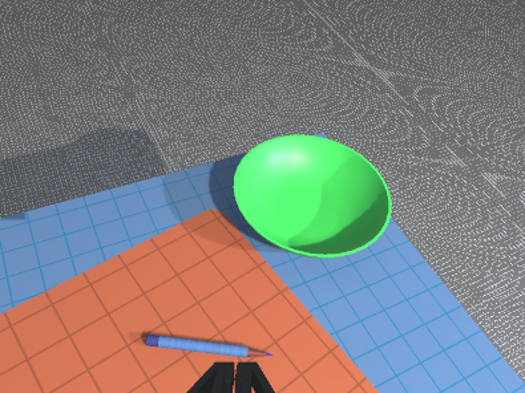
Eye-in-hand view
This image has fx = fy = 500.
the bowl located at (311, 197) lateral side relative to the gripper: right
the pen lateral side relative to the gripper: left
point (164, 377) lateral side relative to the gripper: left
